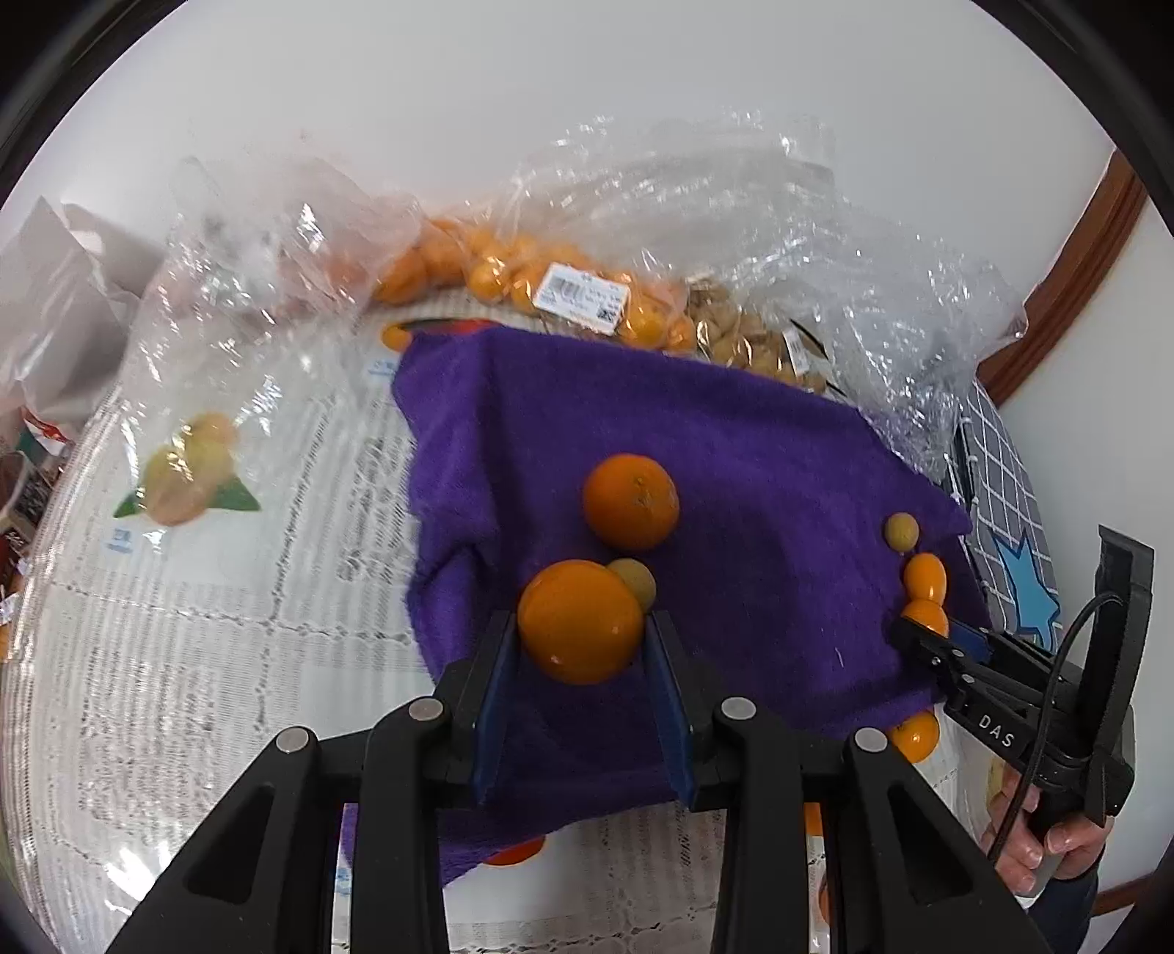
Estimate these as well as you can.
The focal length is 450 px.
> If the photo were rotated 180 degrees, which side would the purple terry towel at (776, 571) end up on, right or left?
Left
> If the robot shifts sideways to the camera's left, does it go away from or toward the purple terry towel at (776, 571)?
Away from
